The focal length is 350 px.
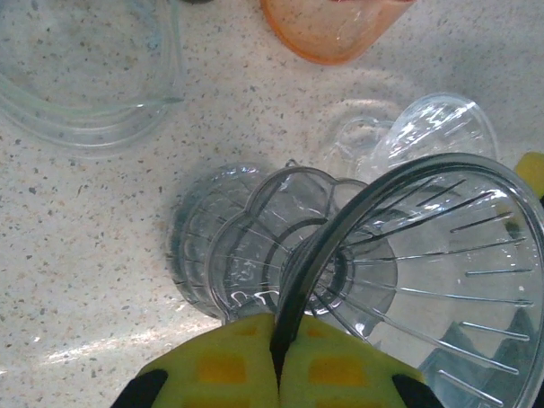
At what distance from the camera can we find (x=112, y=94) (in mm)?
218

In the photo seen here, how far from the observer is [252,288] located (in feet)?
0.53

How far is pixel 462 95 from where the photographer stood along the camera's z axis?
0.34m

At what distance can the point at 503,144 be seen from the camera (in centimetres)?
36.5

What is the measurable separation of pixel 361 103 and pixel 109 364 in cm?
27.1

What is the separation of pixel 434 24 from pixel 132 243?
0.32 m

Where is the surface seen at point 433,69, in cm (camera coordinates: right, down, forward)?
(14.8, -12.3, 31.9)

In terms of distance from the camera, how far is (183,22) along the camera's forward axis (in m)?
0.23

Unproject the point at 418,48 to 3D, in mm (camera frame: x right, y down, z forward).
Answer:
(131, -138, 310)

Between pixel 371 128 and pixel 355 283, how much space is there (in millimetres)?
172

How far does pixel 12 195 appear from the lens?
202mm

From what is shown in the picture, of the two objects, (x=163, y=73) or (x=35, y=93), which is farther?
(x=163, y=73)

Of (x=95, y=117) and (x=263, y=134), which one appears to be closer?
(x=95, y=117)

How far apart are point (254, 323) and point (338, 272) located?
0.09 m

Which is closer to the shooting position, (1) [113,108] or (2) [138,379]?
(2) [138,379]

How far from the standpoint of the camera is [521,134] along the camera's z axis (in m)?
0.38

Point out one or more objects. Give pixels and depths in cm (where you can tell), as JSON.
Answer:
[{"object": "smoky dripper", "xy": [435, 261], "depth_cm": 16.7}, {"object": "glass carafe", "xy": [247, 252]}]

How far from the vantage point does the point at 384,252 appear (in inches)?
6.52
